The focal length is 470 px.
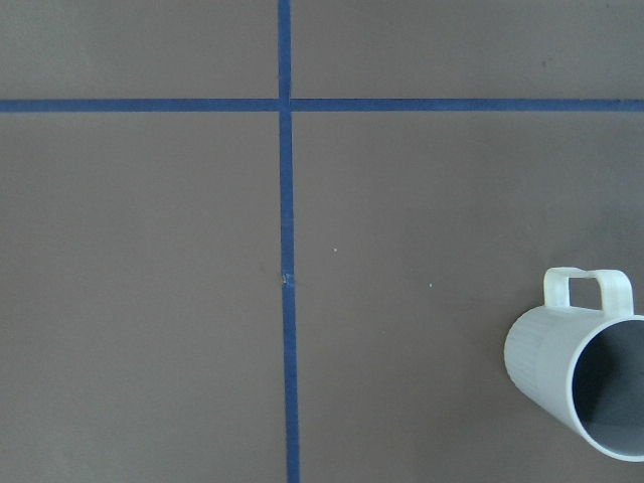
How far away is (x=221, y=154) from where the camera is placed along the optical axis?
0.362 meters

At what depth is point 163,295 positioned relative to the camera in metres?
0.358

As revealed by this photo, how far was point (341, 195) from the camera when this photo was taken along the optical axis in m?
0.363

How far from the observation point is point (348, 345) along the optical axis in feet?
1.186

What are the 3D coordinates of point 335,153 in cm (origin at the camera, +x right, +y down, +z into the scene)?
(1.0, -7.1, 36.4)

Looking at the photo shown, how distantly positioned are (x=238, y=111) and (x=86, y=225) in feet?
0.480

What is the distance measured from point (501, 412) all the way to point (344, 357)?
12.9 centimetres

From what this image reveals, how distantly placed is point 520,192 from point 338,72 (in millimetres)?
171

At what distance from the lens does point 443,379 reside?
36.3 cm

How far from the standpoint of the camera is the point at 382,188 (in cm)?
36.4

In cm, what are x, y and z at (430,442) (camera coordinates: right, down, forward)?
(8.3, 15.3, 36.2)

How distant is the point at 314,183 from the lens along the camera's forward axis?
363 mm

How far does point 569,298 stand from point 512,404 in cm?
9.2

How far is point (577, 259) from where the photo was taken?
0.367m

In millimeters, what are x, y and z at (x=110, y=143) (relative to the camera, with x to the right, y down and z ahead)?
(-163, -78, 359)

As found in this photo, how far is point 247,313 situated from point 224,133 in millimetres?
140

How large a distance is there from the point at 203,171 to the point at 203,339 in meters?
0.129

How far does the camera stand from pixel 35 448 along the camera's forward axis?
0.353m
